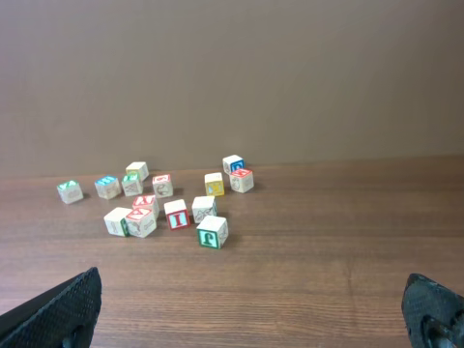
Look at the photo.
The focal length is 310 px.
How far left or right should I steer the arm to line up with the pale picture cube at (116, 217)?
a. right 19.5 centimetres
b. left 19.5 centimetres
b
Would you need to slide right to line up with the pale wooden cube at (140, 217)?
a. No
b. Yes
a
if the hand moves 10 centimetres straight ahead, does it still fall short of the pale picture cube at (116, 217)
a. Yes
b. No
a
Looking down the gripper's axis, how far ahead of the tips is the pale wooden cube at (140, 217)?
a. 54.2 centimetres
b. 30.3 centimetres
b
